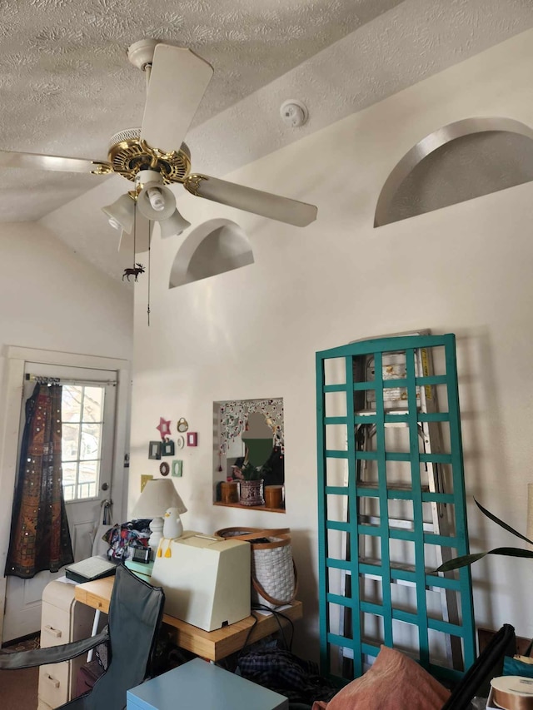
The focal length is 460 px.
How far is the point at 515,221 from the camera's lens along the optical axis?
1.96 m

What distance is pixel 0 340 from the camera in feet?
12.0

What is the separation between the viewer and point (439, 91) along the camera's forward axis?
222 centimetres

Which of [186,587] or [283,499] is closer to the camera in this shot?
[186,587]

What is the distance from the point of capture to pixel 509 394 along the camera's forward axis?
191cm

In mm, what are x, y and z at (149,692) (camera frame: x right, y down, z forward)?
(-395, 1141, 1564)

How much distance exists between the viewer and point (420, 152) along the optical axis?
232 centimetres

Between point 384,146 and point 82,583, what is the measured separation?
278 cm

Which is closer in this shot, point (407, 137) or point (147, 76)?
point (147, 76)

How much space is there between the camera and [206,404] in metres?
3.01

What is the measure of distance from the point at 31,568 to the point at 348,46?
4.01 m

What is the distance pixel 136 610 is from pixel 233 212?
232 cm

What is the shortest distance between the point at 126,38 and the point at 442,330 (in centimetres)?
181

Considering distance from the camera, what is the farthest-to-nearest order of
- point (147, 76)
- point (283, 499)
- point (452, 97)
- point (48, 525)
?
1. point (48, 525)
2. point (283, 499)
3. point (452, 97)
4. point (147, 76)

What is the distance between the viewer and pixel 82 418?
4133mm

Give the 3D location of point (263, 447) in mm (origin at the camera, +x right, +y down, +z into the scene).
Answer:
(-18, 581, 2912)

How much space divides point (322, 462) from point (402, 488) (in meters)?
0.38

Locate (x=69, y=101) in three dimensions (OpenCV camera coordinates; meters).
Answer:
(-0.94, -1.21, 2.22)

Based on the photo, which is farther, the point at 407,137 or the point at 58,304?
the point at 58,304

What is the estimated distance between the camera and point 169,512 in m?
2.30

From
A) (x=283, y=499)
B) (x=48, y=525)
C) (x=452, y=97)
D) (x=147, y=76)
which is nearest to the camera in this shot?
(x=147, y=76)

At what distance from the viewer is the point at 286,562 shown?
7.19ft

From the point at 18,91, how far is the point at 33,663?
2448 millimetres
